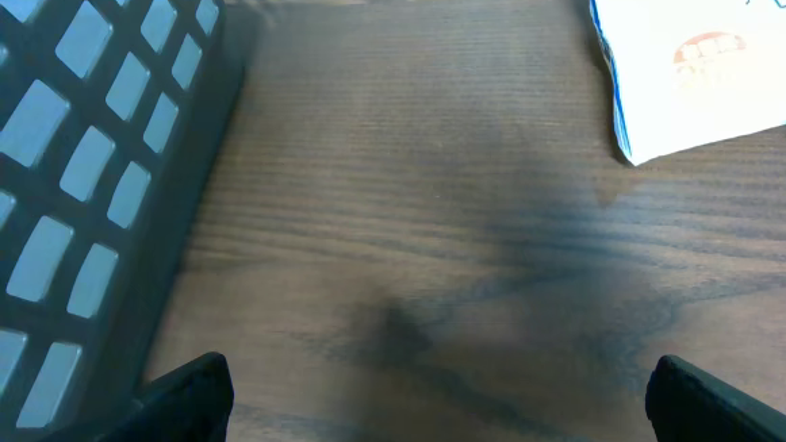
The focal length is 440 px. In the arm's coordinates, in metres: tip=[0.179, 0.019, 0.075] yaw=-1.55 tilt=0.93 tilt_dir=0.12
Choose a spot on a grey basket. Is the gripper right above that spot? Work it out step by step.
Grey basket: pixel (122, 72)
Where the gripper would land: (462, 408)
Gap right in the image ≈ -0.119 m
Gap up in the image ≈ 0.109 m
Image right, in the arm's axes = (cos(yaw), sin(yaw)) = (cos(-1.55), sin(-1.55)) = (0.021, -1.000)
Image up, in the arm's axes = (-sin(yaw), cos(yaw)) = (1.000, 0.021)
Move = gap right × image right + gap up × image up = -0.119 × (0.021, -1.000) + 0.109 × (1.000, 0.021) = (0.107, 0.121) m
Goal = tip + move = (0.179, 0.019) + (0.107, 0.121) = (0.286, 0.140) m
Length of the move = √(0.107² + 0.121²) = 0.162 m
Lined up (within 0.02 m)? 0.162 ≥ 0.02, so no
